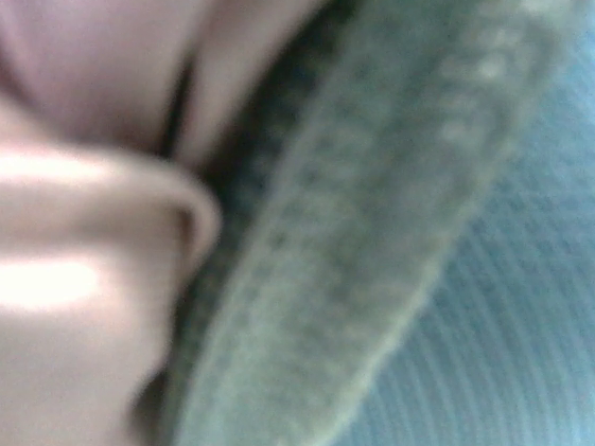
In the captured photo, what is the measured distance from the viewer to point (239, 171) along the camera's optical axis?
0.063 meters

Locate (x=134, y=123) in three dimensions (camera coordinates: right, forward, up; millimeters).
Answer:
(-22, 60, 13)

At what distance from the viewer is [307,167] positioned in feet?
0.206

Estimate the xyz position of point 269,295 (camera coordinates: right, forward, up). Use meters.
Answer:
(-0.004, 0.065, -0.010)

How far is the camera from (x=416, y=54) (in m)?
0.062

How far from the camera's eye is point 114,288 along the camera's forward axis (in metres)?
0.059

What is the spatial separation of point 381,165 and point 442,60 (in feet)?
0.051

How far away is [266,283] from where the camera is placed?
65mm

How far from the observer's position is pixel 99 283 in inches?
2.27

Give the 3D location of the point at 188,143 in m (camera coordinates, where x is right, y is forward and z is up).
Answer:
(-0.015, 0.062, 0.011)

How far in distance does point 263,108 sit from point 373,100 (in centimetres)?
1.5

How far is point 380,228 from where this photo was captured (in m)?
0.064

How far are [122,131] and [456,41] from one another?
45 mm

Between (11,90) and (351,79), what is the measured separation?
0.148 feet

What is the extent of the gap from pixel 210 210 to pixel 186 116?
0.043 feet

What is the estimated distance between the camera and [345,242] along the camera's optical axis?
0.065 metres

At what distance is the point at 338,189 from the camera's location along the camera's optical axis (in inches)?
2.51
